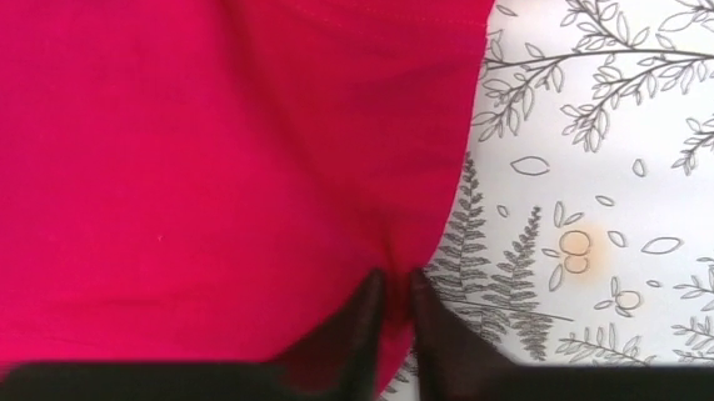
how far is the red cloth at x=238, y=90 in front of gripper along the direction its pointing
In inches, please.
1.4 inches
Is the arm lined up on the red cloth, give or take 2 inches?
no
